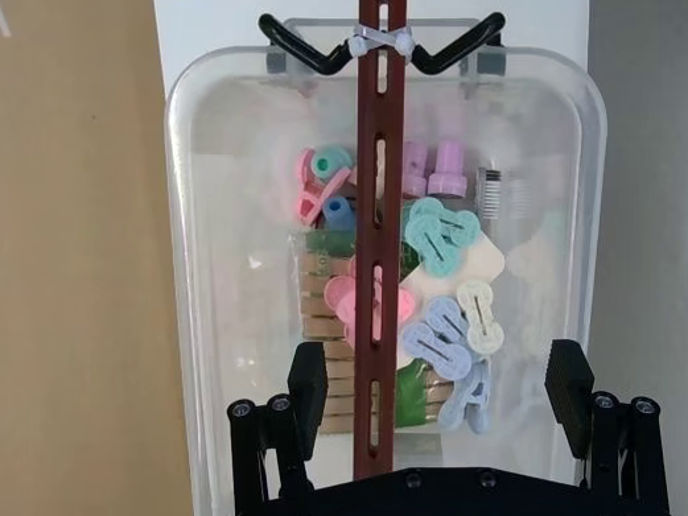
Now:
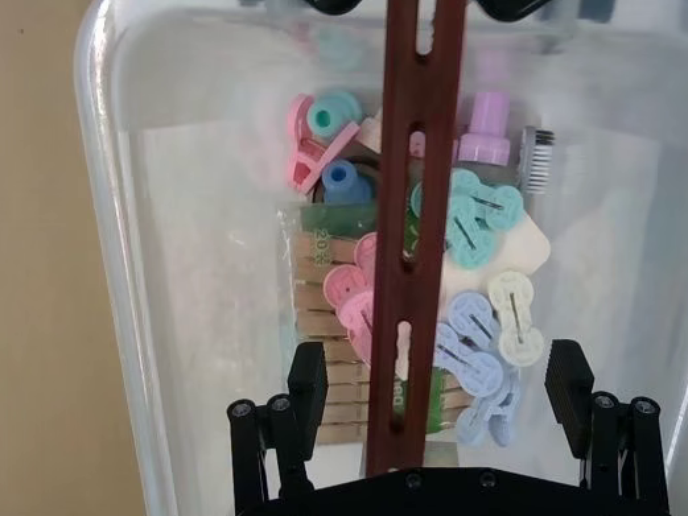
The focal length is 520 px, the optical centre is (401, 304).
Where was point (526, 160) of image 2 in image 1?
[480, 192]
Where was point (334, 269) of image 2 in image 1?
[332, 280]
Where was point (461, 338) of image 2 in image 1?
[437, 334]
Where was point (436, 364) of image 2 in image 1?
[415, 354]
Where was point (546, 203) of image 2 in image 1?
[499, 226]
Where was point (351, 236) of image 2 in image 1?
[346, 255]
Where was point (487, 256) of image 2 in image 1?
[454, 267]
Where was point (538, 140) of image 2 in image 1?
[488, 177]
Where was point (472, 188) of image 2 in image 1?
[437, 211]
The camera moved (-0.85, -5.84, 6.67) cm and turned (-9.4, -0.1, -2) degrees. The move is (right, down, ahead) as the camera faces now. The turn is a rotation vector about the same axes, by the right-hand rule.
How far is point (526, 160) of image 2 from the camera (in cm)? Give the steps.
Same point in image 1: (480, 192)
Lens distortion: small
Without the rotation = (480, 192) rotated by (9.4, 0.1, 2) degrees = (491, 102)
Shift in y = 102 - 160 = -58 px
Pixels from centre = 102 - 304 = -202 px
Depth = (focal length · move down - pixels from centre · move ahead) / shift = (520 · (-5.84) - (-202) · 6.67) / (-58) = (-3036.8 - (-1347.34)) / (-58) = -1689.46 / (-58) = 29.1 cm
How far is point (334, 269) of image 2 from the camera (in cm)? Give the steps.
Same point in image 1: (332, 280)
Lens distortion: small
Without the rotation = (332, 280) rotated by (9.4, 0.1, 2) degrees = (334, 191)
Shift in y = 191 - 269 = -78 px
Pixels from centre = 191 - 304 = -113 px
Depth = (focal length · move down - pixels from centre · move ahead) / shift = (520 · (-5.84) - (-113) · 6.67) / (-78) = (-3036.8 - (-753.71)) / (-78) = -2283.09 / (-78) = 29.3 cm
